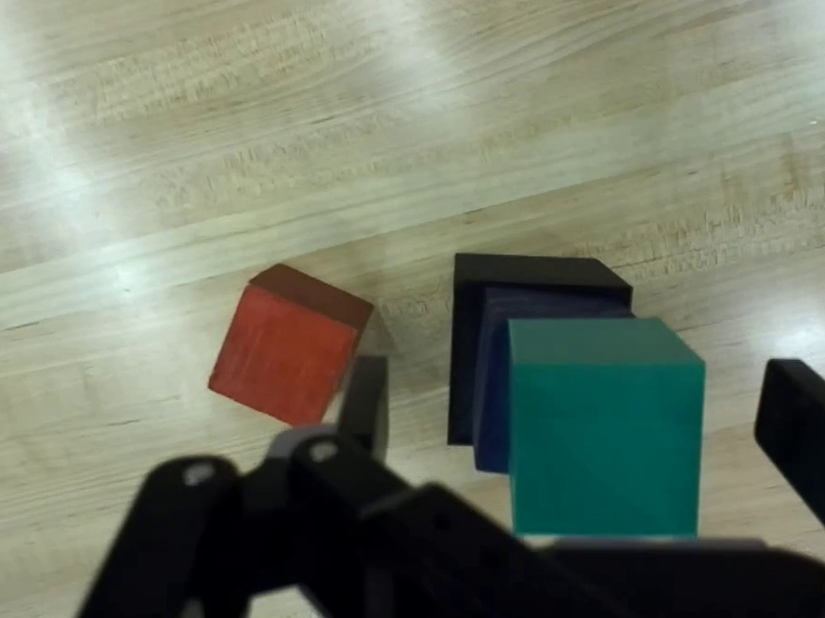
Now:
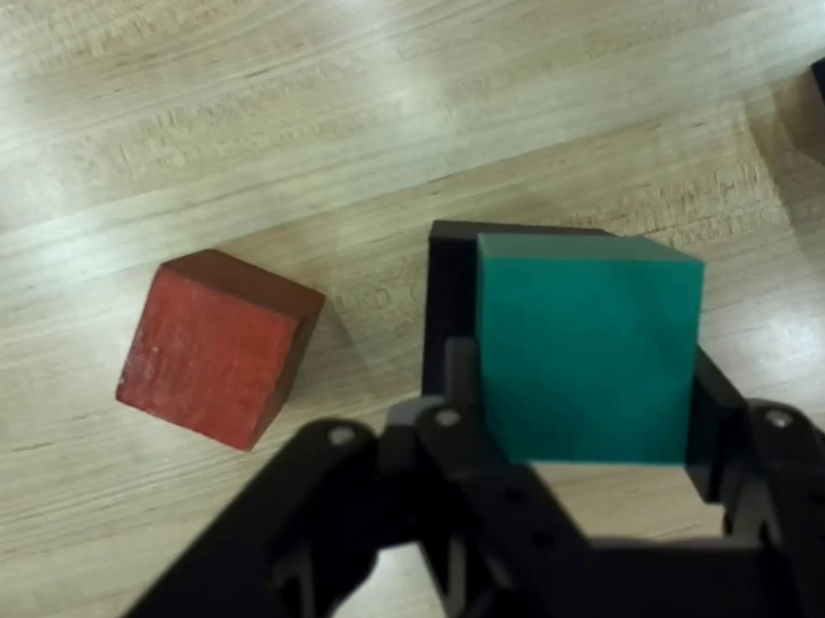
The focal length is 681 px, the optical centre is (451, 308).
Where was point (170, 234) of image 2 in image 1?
[247, 250]
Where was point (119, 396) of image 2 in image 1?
[210, 385]
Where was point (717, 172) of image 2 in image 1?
[707, 212]
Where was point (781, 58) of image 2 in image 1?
[763, 120]
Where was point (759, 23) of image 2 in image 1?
[746, 90]
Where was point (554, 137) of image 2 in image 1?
[570, 180]
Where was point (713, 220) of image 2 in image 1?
[701, 252]
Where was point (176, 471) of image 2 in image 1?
[243, 447]
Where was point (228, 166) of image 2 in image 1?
[296, 195]
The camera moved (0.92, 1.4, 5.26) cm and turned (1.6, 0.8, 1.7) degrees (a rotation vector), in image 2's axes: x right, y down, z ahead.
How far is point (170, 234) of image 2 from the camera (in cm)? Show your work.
In image 1: (247, 250)
Lens distortion: small
Corrected for the turn = (247, 250) rotated by (-1.6, -0.8, -1.7) degrees = (236, 275)
Disparity in x = 236 - 170 = 66 px
Pixels from centre = 236 - 451 = -215 px
Depth = (focal length * move right - pixels from centre * move ahead) / disparity = (681 * 0.92 - (-215) * 5.26) / 66 = (626.52 - (-1130.9)) / 66 = 1757.42 / 66 = 26.6 cm
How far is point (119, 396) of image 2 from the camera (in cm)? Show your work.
In image 1: (210, 385)
Lens distortion: small
Corrected for the turn = (210, 385) rotated by (-1.6, -0.8, -1.7) degrees = (201, 412)
Disparity in x = 201 - 119 = 82 px
Pixels from centre = 201 - 451 = -250 px
Depth = (focal length * move right - pixels from centre * move ahead) / disparity = (681 * 0.92 - (-250) * 5.26) / 82 = (626.52 - (-1315)) / 82 = 1941.52 / 82 = 23.7 cm
